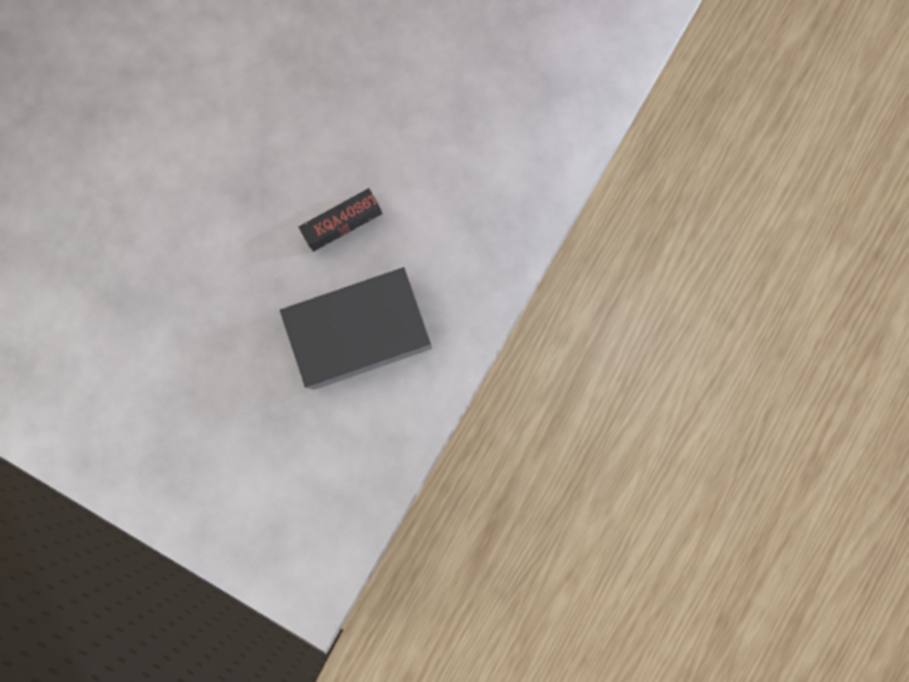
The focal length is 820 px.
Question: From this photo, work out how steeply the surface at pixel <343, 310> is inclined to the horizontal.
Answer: Around 0°.

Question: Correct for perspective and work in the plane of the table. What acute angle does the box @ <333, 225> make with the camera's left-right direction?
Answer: Around 29°.

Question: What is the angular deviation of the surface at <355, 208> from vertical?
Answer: Around 89°.

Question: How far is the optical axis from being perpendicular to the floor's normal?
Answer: Around 84°.

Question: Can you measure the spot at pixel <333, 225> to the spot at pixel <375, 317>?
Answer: Around 0.08 m.

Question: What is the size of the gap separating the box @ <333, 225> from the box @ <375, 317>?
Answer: Around 0.04 m.

